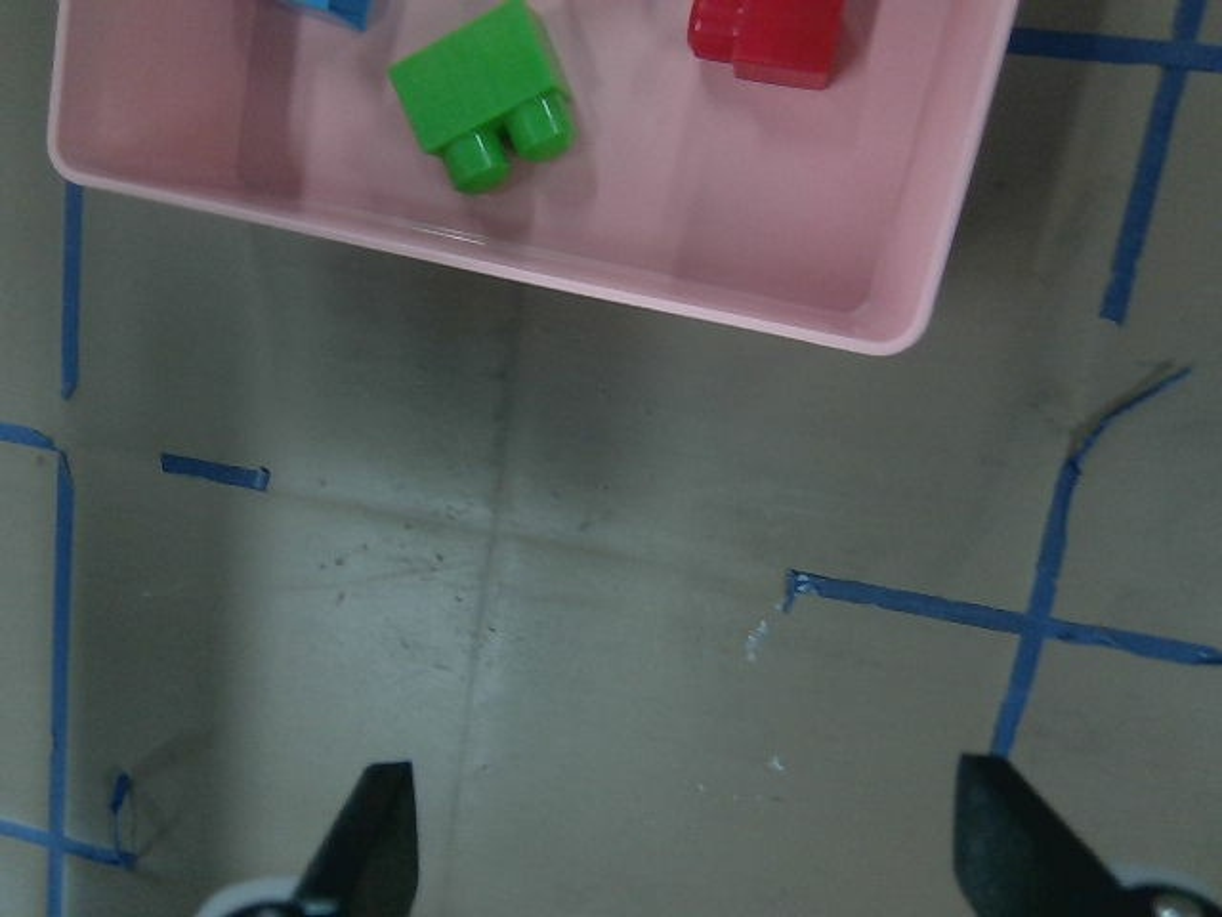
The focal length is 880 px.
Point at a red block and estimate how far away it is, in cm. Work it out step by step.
Position in the image: (778, 42)
Edge pixels: (690, 44), (837, 44)
Size in pixels = 837 - 690 = 147 px
True size ≈ 5.9 cm
Distance = focal length · true size / size in pixels = 880 · 5.9 / 147 = 35.3 cm
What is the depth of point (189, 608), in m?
0.47
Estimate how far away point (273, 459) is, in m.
0.45
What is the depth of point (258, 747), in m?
0.48
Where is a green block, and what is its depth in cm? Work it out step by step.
Position in the image: (485, 86)
Edge pixels: (416, 137), (557, 65)
Size in pixels = √((557 - 416)² + (137 - 65)²) = 158 px
True size ≈ 6.6 cm
Distance = focal length · true size / size in pixels = 880 · 6.6 / 158 = 36.8 cm
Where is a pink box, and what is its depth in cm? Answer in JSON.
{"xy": [722, 199], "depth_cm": 38.5}
